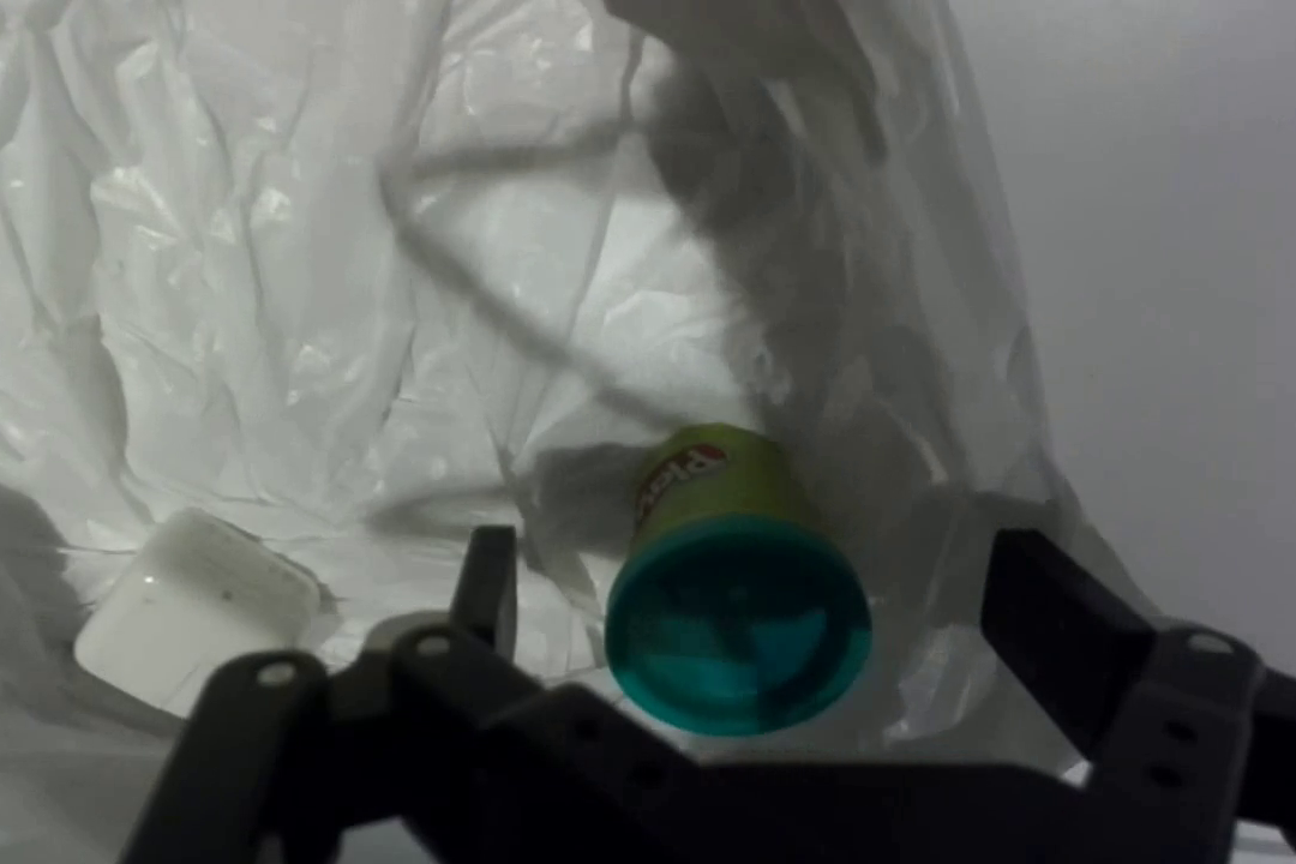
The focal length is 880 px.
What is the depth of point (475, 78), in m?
0.176
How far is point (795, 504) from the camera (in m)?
0.183
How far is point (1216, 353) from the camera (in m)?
0.196
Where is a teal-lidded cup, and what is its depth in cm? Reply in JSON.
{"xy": [737, 588], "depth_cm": 17.4}
